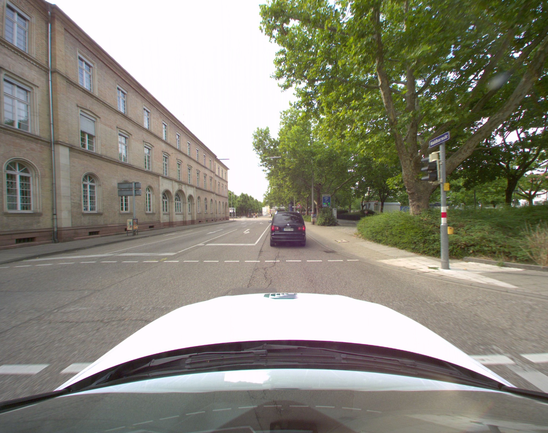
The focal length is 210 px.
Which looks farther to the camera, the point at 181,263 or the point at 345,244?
the point at 345,244

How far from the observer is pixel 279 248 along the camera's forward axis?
9.62 meters

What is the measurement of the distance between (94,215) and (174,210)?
1100 centimetres

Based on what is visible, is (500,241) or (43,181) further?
(43,181)

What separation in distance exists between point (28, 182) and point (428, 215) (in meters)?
19.9

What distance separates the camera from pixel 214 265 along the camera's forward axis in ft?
21.4

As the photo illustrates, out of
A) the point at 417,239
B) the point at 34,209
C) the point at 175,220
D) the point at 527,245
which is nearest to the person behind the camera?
the point at 527,245

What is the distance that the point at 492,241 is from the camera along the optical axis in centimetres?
585

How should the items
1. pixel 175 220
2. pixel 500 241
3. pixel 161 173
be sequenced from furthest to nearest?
pixel 175 220 → pixel 161 173 → pixel 500 241

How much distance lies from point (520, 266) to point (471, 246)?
42.1 inches

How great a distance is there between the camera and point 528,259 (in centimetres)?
525

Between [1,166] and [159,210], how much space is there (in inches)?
498

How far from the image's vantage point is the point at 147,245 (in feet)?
35.9

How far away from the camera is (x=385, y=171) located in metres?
19.2

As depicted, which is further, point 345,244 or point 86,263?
point 345,244

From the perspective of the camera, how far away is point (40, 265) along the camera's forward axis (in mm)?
7079

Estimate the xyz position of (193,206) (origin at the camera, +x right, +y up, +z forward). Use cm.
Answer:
(-1296, 137, 3169)

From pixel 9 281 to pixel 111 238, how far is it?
1075 cm

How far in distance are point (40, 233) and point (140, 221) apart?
7.95 meters

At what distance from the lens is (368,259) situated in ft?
23.4

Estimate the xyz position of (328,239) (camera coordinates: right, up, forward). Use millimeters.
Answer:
(3066, -1434, 12509)

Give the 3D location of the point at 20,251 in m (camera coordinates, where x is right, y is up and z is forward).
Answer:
(-12.46, -1.71, 9.92)

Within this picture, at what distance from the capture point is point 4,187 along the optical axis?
9959 mm
